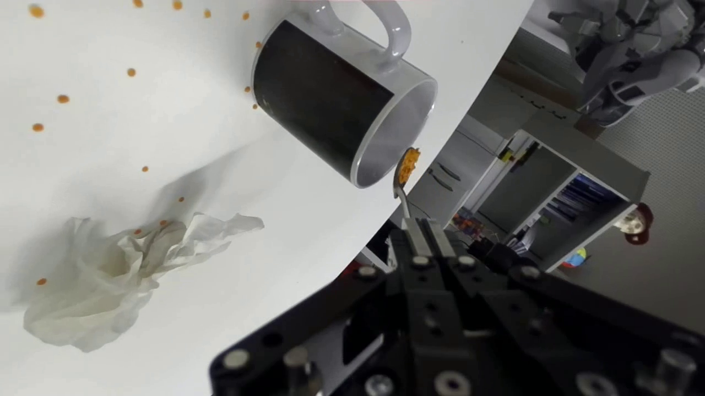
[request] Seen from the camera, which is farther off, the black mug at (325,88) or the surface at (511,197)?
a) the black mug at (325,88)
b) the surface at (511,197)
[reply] b
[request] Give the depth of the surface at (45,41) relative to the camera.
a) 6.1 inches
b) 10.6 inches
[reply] a
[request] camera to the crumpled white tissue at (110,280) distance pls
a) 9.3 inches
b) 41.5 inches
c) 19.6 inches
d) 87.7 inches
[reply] a
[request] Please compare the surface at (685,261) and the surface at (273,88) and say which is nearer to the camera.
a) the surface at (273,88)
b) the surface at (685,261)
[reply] a
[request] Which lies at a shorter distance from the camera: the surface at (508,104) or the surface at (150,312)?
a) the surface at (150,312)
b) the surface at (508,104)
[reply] a
